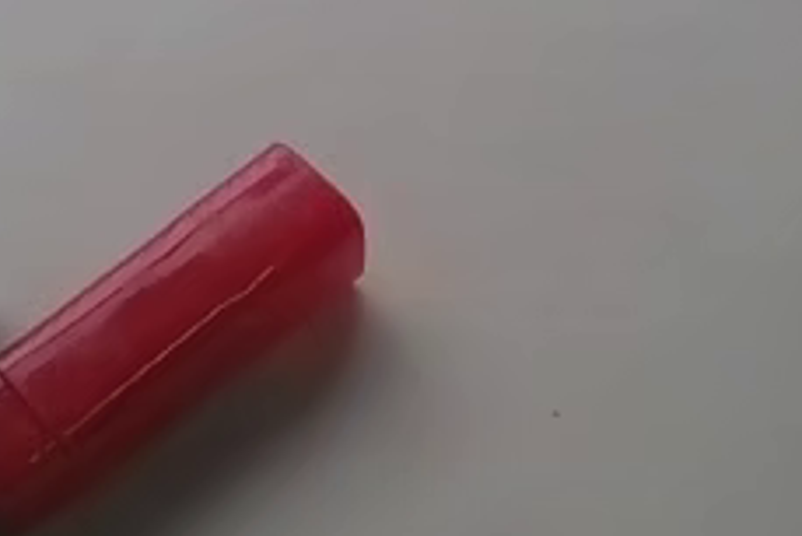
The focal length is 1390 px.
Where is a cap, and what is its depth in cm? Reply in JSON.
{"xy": [155, 331], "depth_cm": 9.2}
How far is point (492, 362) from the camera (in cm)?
10.2
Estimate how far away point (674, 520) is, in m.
0.096
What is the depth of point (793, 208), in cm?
10.8
